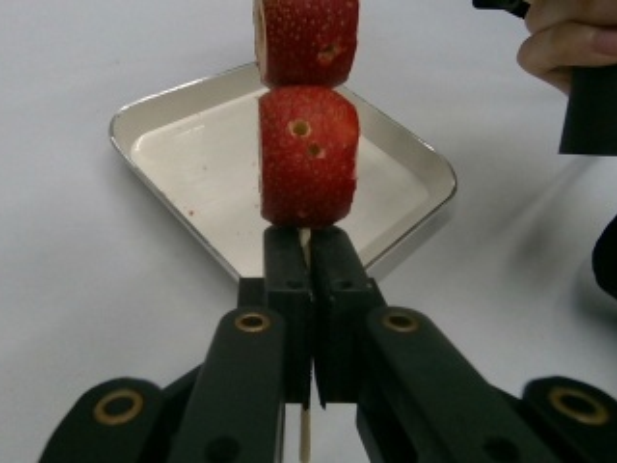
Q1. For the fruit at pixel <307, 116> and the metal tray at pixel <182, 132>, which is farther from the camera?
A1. The metal tray.

